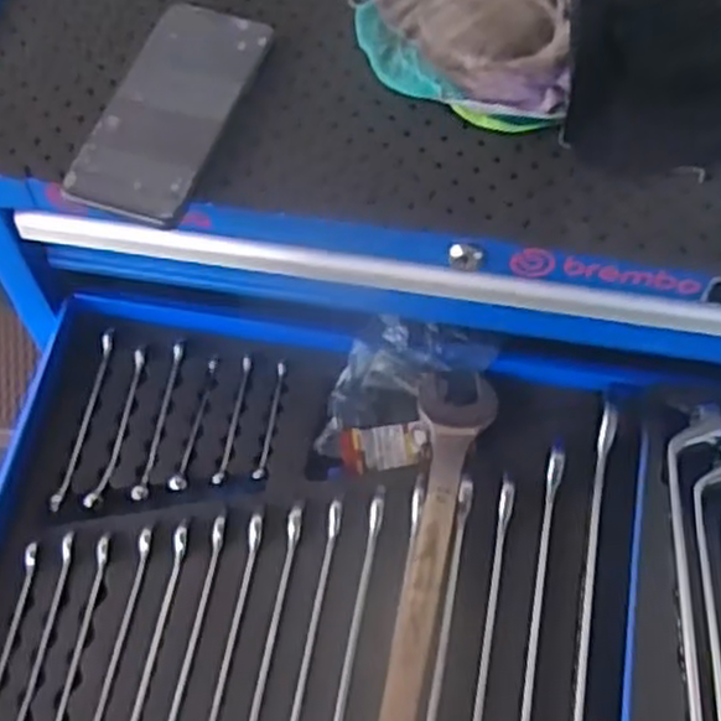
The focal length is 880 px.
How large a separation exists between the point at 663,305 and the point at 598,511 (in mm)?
141

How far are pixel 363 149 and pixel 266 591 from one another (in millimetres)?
285

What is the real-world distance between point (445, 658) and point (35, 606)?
0.278 meters

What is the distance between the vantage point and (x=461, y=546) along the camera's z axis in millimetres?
589

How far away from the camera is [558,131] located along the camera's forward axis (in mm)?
566

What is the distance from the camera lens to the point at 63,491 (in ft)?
2.021

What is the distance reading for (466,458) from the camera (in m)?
0.613

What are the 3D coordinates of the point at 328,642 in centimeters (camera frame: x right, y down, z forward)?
(-2.1, 18.8, 55.8)

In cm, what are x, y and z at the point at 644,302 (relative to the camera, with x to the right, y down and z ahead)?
(17.5, -3.0, 56.7)

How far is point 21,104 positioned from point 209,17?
5.16 inches

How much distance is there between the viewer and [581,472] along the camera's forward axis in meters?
0.613

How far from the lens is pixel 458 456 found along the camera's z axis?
0.617 meters

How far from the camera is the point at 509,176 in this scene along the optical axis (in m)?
0.554

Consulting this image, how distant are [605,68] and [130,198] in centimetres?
28.7

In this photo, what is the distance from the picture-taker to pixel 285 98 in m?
0.589

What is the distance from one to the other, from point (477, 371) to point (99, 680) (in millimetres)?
344

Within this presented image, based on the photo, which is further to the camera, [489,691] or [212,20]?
[212,20]

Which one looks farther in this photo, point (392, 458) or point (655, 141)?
point (392, 458)

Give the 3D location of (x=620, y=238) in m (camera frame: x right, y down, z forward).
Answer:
(0.149, -0.064, 0.538)

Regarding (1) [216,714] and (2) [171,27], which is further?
(2) [171,27]

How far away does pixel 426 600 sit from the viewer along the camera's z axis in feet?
1.816
